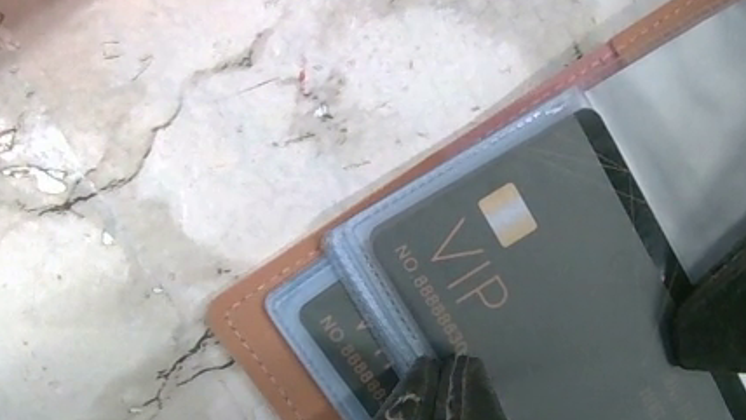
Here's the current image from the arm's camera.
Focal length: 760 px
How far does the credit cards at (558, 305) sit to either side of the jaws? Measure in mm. right: 23 millimeters
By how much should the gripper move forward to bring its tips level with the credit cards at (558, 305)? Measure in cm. 1.9 centimeters
